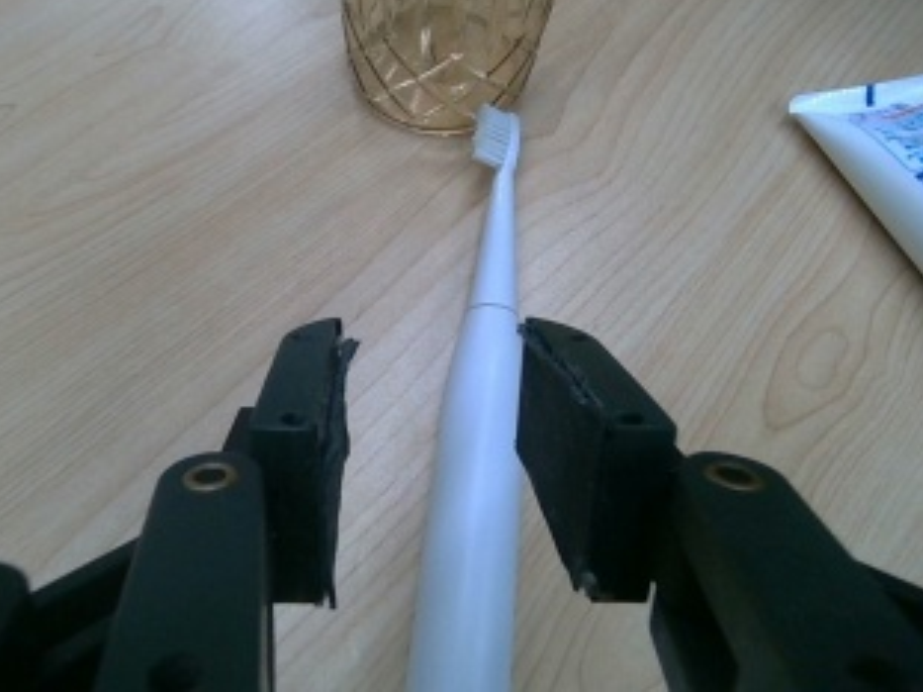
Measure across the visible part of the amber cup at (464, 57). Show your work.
Real size: about 6.6 cm
Endpoints: (348, 57), (535, 57)
Size in pixels = 535 - 348 = 187 px
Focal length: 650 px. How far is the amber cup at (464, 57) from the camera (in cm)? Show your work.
Depth = focal length * real size / size in pixels = 650 * 6.6 / 187 = 22.9 cm
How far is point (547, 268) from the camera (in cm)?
21.9
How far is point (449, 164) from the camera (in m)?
0.24
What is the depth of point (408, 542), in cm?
18.4
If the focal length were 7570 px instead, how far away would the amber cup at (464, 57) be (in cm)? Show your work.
Depth = focal length * real size / size in pixels = 7570 * 6.6 / 187 = 267.2 cm
